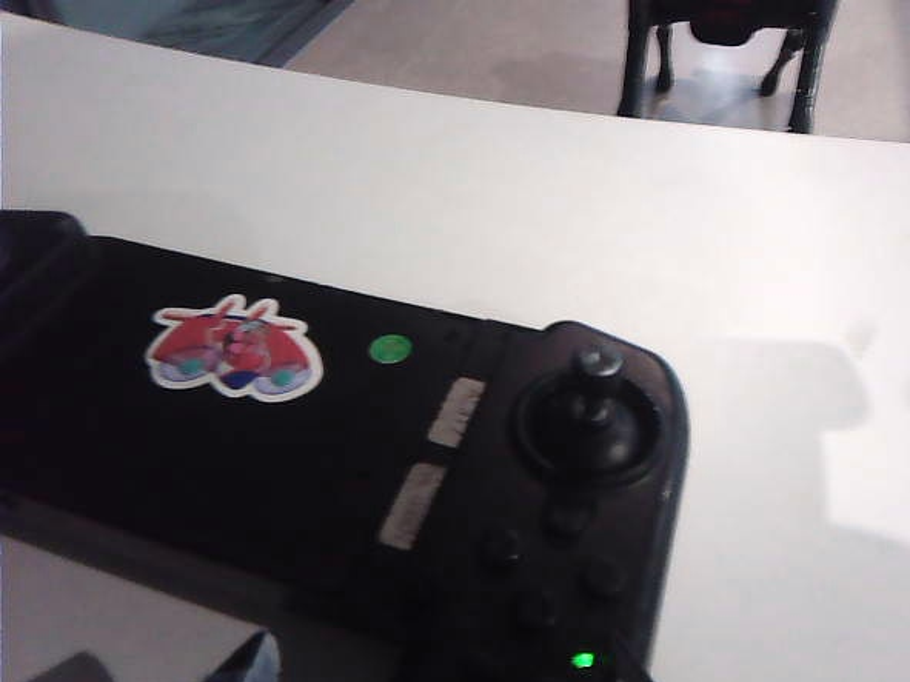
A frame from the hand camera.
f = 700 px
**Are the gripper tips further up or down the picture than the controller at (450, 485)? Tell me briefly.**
The gripper tips are further down in the picture.

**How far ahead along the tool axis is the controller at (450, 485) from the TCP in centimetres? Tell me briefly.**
4.3 cm along the approach axis.

